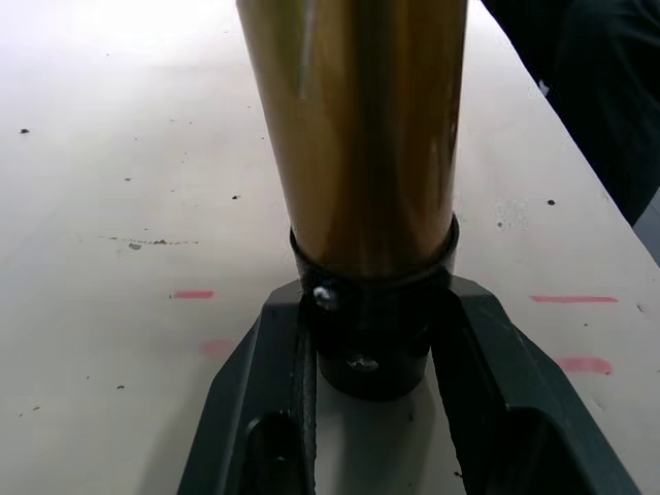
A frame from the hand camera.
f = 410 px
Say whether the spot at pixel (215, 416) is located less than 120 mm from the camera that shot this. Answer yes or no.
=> yes
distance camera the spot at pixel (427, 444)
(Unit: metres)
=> 0.087 m
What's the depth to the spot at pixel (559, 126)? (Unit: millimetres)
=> 167 mm
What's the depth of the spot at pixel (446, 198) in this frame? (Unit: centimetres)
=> 6.4 cm
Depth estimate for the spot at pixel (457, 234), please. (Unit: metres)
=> 0.072 m
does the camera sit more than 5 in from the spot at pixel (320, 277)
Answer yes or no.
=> no
